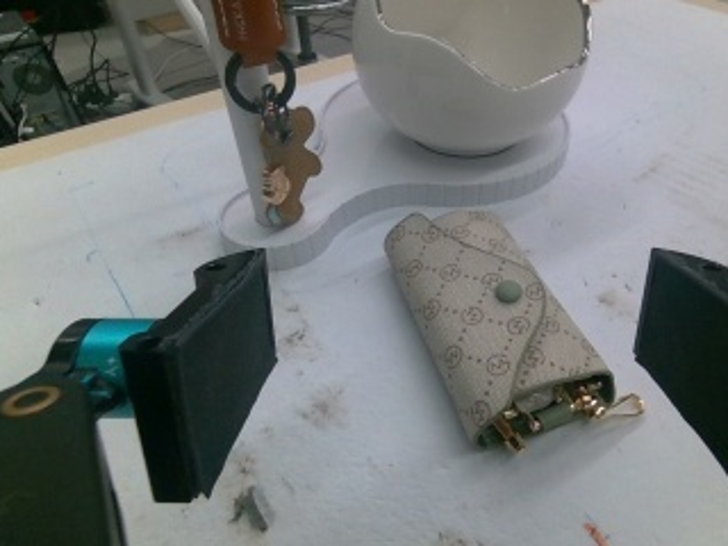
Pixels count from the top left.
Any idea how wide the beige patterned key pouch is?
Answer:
2.0 inches
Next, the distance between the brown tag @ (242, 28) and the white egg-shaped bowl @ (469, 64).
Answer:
4.1 inches
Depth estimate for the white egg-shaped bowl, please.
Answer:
9.2 inches
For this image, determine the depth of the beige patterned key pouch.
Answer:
6.9 inches
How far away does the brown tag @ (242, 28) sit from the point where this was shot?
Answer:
7.0 inches
